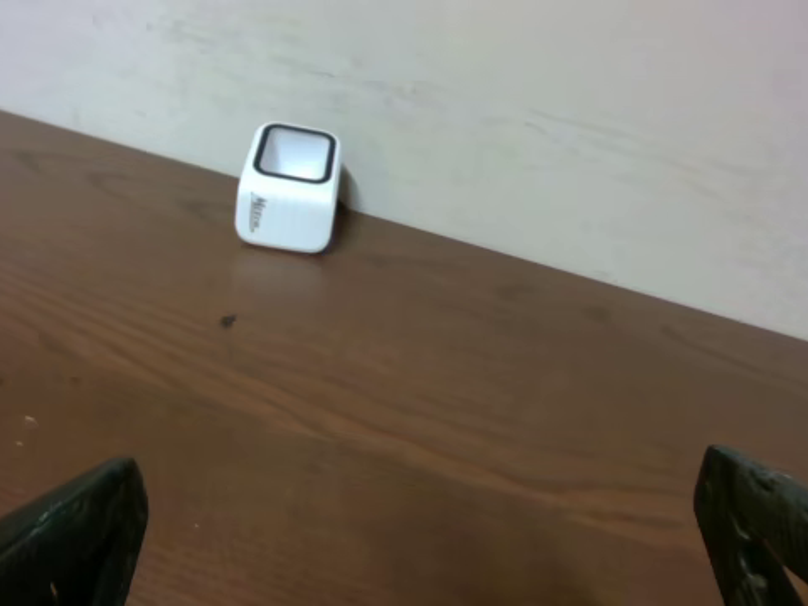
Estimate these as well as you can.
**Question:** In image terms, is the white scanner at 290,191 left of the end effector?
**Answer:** yes

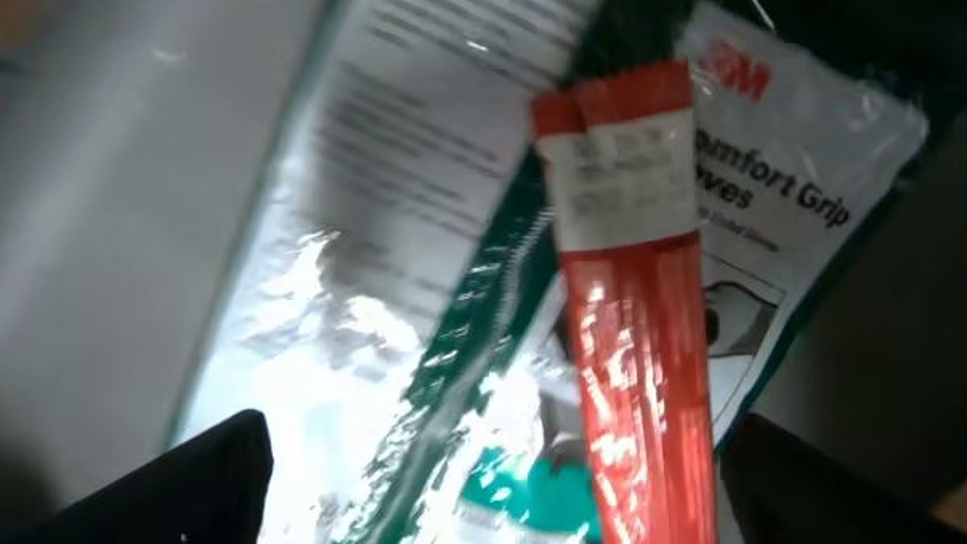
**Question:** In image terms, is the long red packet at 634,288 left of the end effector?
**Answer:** no

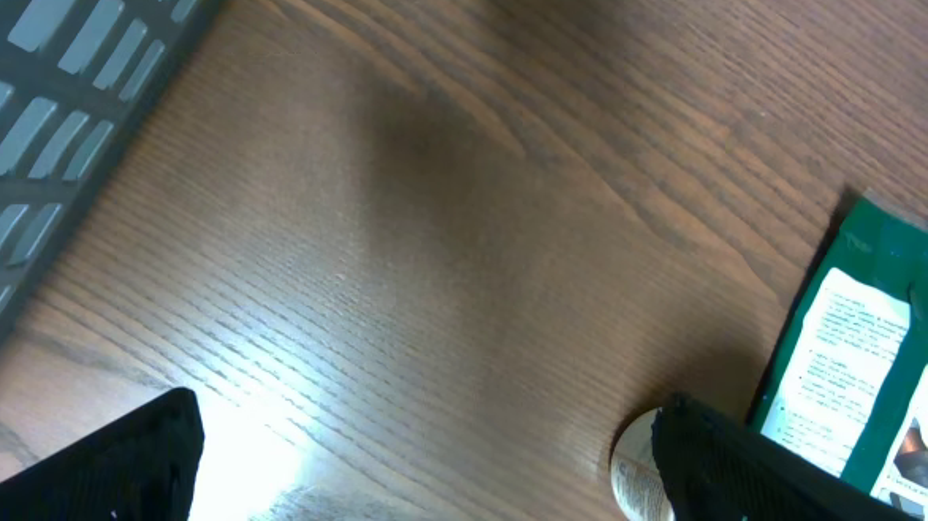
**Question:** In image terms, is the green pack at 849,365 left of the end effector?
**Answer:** no

